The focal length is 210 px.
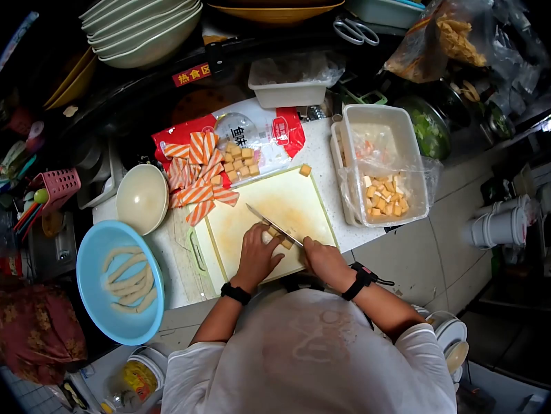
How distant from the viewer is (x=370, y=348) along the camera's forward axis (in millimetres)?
222

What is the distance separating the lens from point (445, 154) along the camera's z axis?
62.4 centimetres

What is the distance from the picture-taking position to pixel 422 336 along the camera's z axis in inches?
9.41

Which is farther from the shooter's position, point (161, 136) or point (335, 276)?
point (161, 136)

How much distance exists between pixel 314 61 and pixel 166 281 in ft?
2.41

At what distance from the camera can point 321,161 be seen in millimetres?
600

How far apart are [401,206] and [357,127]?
24.1 centimetres

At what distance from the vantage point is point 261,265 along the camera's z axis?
0.46m

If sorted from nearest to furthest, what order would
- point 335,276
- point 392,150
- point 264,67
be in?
point 335,276 < point 264,67 < point 392,150

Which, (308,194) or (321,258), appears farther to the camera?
(308,194)

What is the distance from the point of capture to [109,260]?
1.647ft

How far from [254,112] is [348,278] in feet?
1.54

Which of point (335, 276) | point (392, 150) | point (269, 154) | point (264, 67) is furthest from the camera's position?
point (269, 154)

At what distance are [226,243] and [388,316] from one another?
1.382ft

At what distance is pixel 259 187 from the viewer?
56.6cm

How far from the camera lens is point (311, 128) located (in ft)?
2.02

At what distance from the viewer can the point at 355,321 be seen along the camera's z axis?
284 mm

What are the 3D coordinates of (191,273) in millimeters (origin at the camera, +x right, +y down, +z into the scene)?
(-235, 184, 540)

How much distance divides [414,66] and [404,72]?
0.168 ft

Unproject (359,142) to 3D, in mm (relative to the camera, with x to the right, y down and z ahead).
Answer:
(213, -167, 496)

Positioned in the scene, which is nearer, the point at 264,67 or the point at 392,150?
the point at 264,67

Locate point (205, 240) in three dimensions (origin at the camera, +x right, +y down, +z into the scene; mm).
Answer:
(-186, 87, 538)

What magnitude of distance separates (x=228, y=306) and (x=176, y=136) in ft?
1.44
